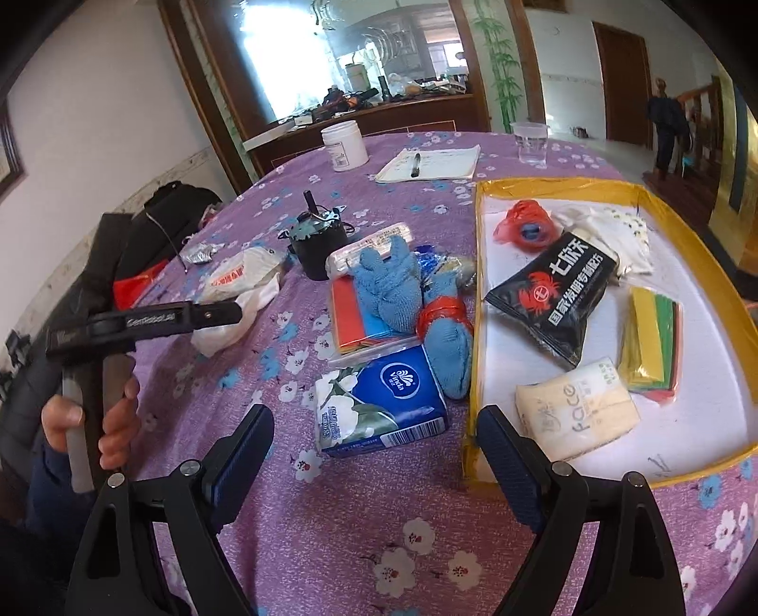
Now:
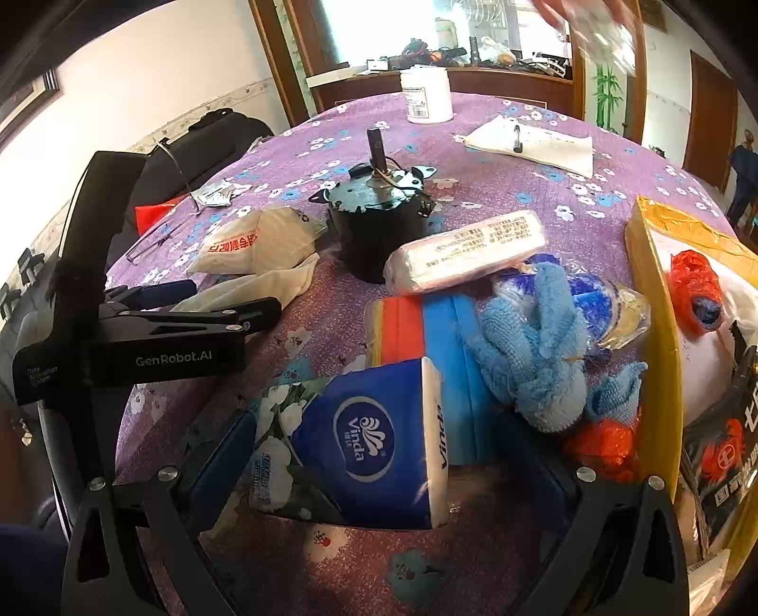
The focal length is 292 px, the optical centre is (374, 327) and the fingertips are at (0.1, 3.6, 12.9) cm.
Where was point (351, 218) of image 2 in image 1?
[303, 242]
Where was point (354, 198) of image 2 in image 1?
[303, 232]
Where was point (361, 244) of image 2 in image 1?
[311, 258]
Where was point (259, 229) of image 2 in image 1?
[244, 263]
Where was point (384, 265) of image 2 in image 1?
[327, 266]
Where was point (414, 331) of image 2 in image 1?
[349, 294]
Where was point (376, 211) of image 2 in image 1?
[316, 235]
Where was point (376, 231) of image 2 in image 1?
[319, 249]
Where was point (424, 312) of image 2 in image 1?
[352, 283]
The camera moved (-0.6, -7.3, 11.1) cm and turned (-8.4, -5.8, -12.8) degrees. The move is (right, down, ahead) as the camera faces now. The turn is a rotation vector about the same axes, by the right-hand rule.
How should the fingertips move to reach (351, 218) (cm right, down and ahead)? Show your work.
In image 1: (303, 242)
Lens distortion: small
With the camera's turn undone = (303, 242) rotated by (8.4, 5.8, 12.8) degrees = (356, 184)
Disparity in y = 184 - 218 = -34 px
Pixels from centre = 184 - 327 = -143 px
Depth = (focal length × move down - pixels from centre × move ahead) / disparity = (292 × (-7.3) - (-143) × 11.1) / (-34) = (-2131.6 - (-1587.3)) / (-34) = -544.3 / (-34) = 16.0 cm
Right of the camera ≈ -1.3 cm
Down from the camera ≈ -6.3 cm
Offset = (right, down, depth) - fingertips = (-1.3, -6.3, 16.0) - (0.1, 3.6, 12.9) = (-1.4, -9.9, 3.1) cm
Is that point where the fingertips would close? no
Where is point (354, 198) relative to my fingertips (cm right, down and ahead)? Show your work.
In image 1: (303, 232)
Lens distortion: too large to triangulate
Depth by eye ≈ 15.2 cm
Right of the camera ≈ -1.1 cm
Down from the camera ≈ -7.2 cm
Offset = (right, down, depth) - fingertips = (-1.1, -7.2, 15.2) - (0.1, 3.6, 12.9) = (-1.2, -10.8, 2.3) cm
Is that point where the fingertips would close? no
